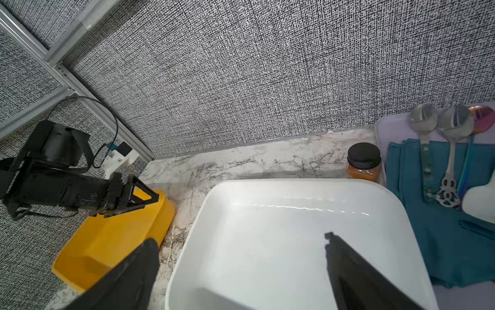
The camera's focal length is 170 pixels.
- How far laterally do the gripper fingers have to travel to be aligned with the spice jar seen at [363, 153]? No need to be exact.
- Right by 0.19 m.
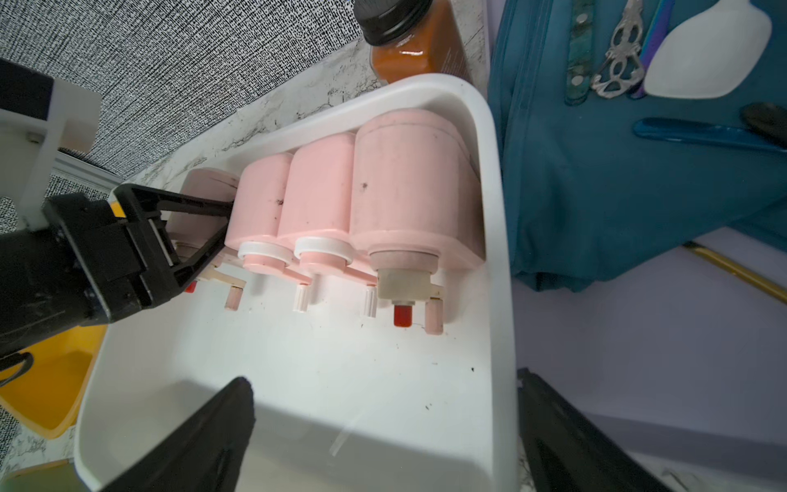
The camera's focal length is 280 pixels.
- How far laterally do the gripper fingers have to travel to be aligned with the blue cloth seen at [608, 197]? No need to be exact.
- Right by 0.11 m.
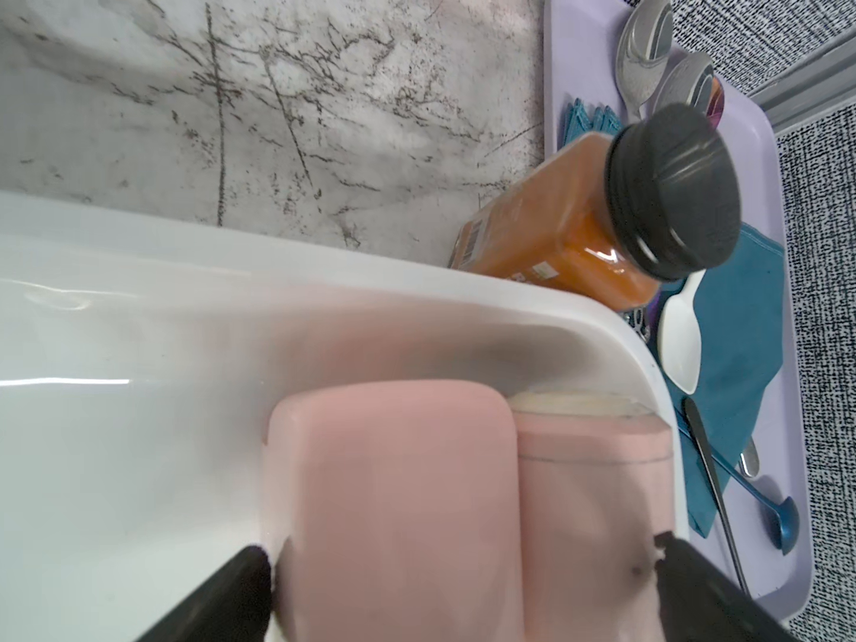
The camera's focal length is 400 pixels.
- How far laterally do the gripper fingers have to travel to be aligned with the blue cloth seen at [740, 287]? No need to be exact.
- Right by 0.21 m.
